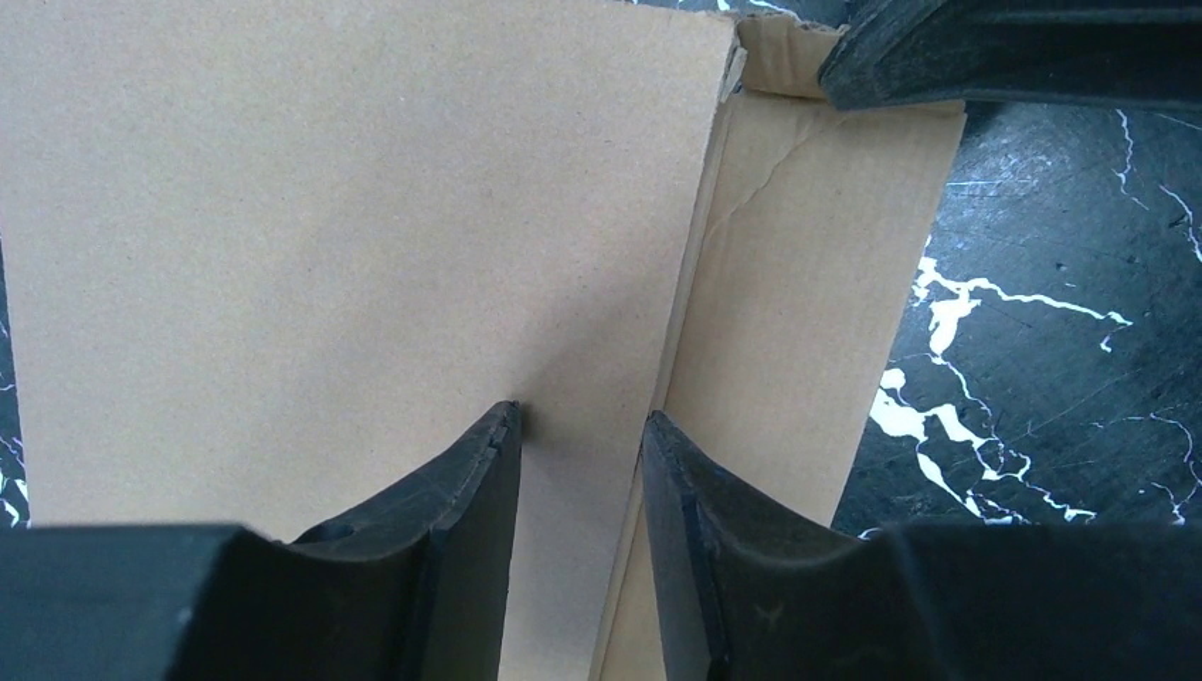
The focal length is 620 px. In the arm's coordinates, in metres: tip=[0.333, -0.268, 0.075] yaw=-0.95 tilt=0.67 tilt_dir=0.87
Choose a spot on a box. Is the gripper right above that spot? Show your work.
Box: at (377, 213)
Going straight down, the gripper lands at: (580, 419)
Offset right in the image ~ -0.045 m
Offset up in the image ~ 0.048 m
Image right, in the arm's axes = (cos(yaw), sin(yaw)) = (cos(-0.95), sin(-0.95)) = (0.582, -0.813)
Image up, in the arm's axes = (-sin(yaw), cos(yaw)) = (0.813, 0.582)
Move = offset right * image right + offset up * image up = -0.045 * (0.582, -0.813) + 0.048 * (0.813, 0.582) = (0.013, 0.065) m
Target = tip + move = (0.333, -0.268) + (0.013, 0.065) = (0.346, -0.203) m
Length of the move = sqrt(0.013**2 + 0.065**2) = 0.066 m
Lined up (within 0.02 m)? 0.066 >= 0.02, so no
